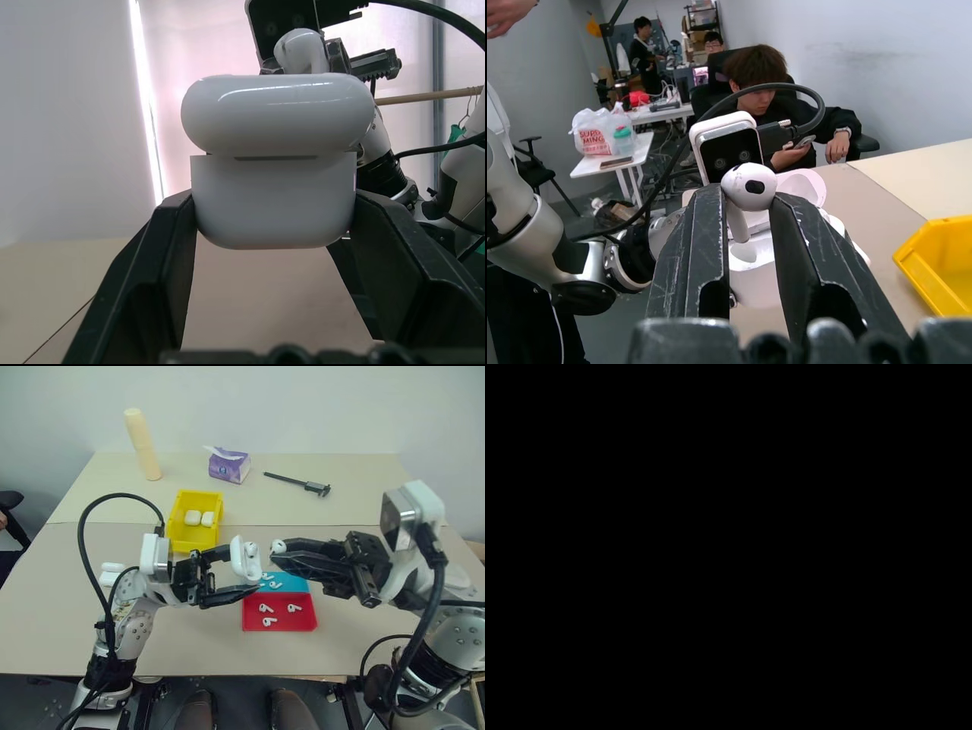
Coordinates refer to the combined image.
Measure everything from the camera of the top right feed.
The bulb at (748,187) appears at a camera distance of 0.097 m.
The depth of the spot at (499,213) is 0.237 m.
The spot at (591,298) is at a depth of 0.313 m.
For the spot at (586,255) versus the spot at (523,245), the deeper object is the spot at (586,255).
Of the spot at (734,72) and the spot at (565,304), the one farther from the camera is the spot at (734,72).
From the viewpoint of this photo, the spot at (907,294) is 0.349 m away.
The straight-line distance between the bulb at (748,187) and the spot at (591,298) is 0.286 m.
